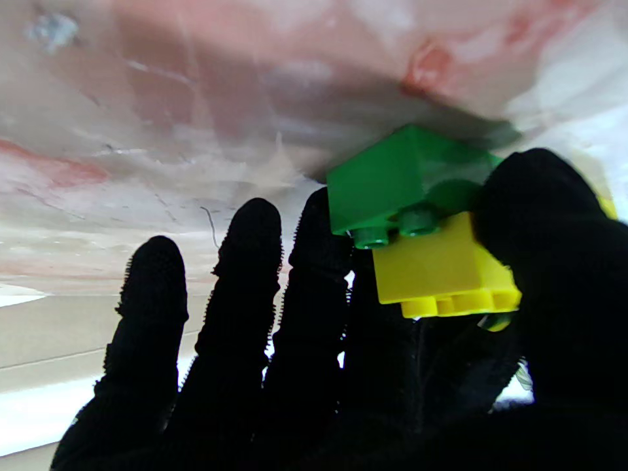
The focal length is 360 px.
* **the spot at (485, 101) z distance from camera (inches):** 3
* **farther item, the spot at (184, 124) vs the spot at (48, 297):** spot at (48, 297)
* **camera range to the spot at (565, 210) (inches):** 3
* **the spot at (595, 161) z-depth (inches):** 5
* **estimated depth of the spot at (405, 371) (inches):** 4
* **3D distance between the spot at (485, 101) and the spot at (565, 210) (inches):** 1
